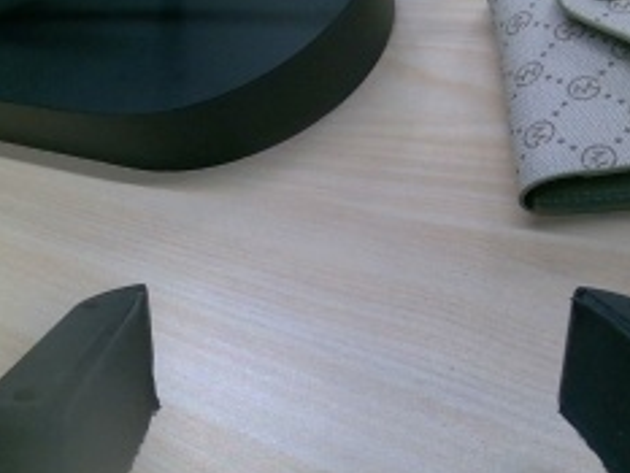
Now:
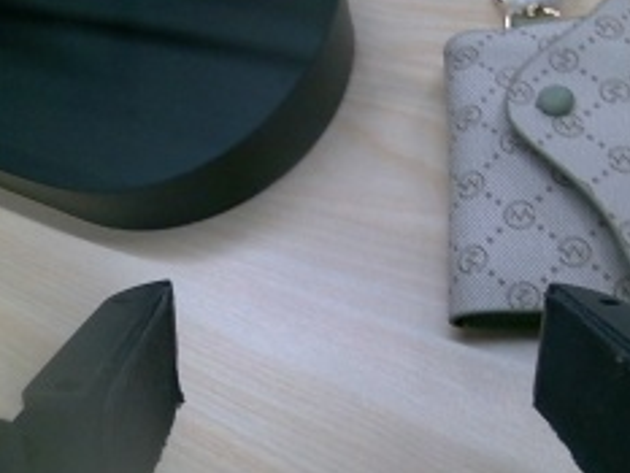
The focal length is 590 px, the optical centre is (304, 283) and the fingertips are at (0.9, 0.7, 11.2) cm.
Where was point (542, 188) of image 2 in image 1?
[603, 64]
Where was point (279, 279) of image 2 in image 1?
[332, 194]
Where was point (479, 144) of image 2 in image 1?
[533, 40]
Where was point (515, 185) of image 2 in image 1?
[575, 64]
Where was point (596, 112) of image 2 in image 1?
out of view
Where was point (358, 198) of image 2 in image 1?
[410, 120]
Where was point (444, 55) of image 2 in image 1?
out of view
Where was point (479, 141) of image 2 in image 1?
[533, 38]
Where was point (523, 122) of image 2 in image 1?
[577, 7]
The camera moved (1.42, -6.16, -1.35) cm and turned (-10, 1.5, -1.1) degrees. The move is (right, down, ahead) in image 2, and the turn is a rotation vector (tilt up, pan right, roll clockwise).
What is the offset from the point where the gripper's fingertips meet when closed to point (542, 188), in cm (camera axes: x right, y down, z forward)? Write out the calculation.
Same point in image 1: (603, 64)
Lens distortion: small
Without the rotation = (603, 64) rotated by (10, -1.5, 1.1) degrees = (614, -52)
Parallax in y = -52 - 188 = -240 px
Pixels from centre = -52 - 283 = -335 px
Depth = (focal length · move down - pixels from centre · move ahead) / parallax = (590 · (-6.16) - (-335) · (-1.35)) / (-240) = (-3634.4 - 452.25) / (-240) = -4086.65 / (-240) = 17.0 cm
Right of the camera = (x - centre x) · depth / focal length = (542 - 304) · 17.0 / 590 = 6.9 cm
Down from the camera = (y - centre y) · depth / focal length = (188 - 283) · 17.0 / 590 = -2.7 cm
Offset = (right, down, depth) - fingertips = (6.9, -2.7, 17.0) - (0.9, 0.7, 11.2) = (6.0, -3.4, 5.8) cm
Between the fingers? no
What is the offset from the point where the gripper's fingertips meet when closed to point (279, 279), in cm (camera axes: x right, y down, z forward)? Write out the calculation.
Same point in image 1: (332, 194)
Lens distortion: small
Without the rotation = (332, 194) rotated by (10, -1.5, 1.1) degrees = (320, 85)
Parallax in y = 85 - 279 = -194 px
Pixels from centre = 85 - 283 = -198 px
Depth = (focal length · move down - pixels from centre · move ahead) / parallax = (590 · (-6.16) - (-198) · (-1.35)) / (-194) = (-3634.4 - 267.3) / (-194) = -3901.7 / (-194) = 20.1 cm
Right of the camera = (x - centre x) · depth / focal length = (279 - 304) · 20.1 / 590 = -0.9 cm
Down from the camera = (y - centre y) · depth / focal length = (279 - 283) · 20.1 / 590 = -0.1 cm
Offset = (right, down, depth) - fingertips = (-0.9, -0.1, 20.1) - (0.9, 0.7, 11.2) = (-1.8, -0.8, 8.9) cm
Between the fingers? no
